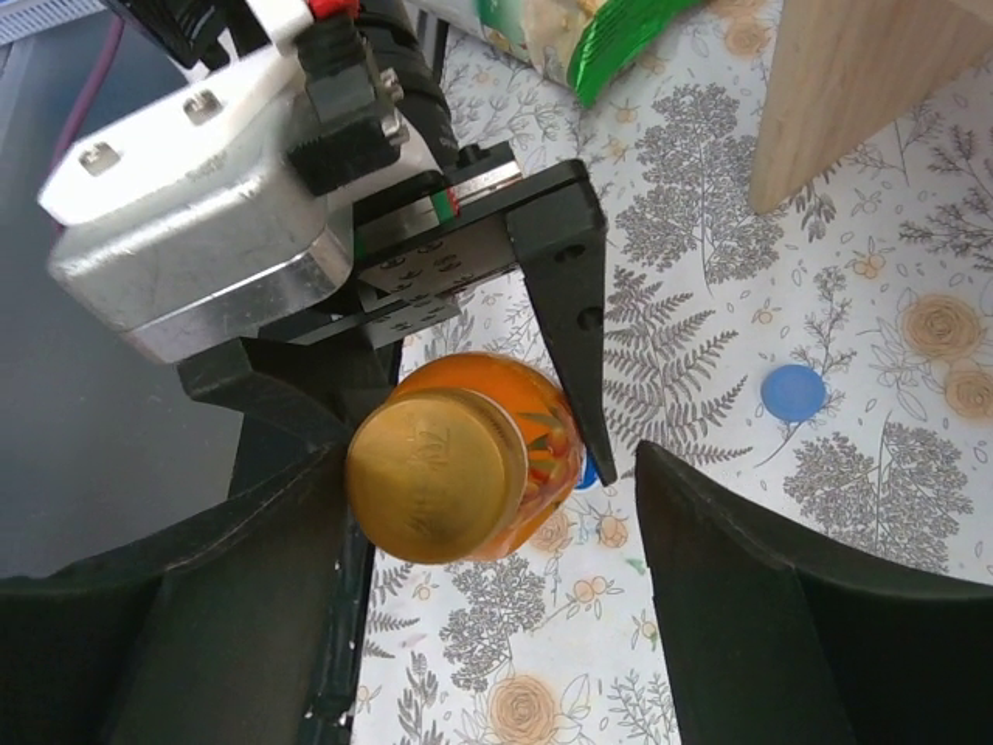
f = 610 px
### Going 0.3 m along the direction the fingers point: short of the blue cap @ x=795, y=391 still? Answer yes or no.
no

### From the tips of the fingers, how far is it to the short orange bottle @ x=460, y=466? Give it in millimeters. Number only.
19

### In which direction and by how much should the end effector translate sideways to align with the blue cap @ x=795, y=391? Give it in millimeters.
175 to the right

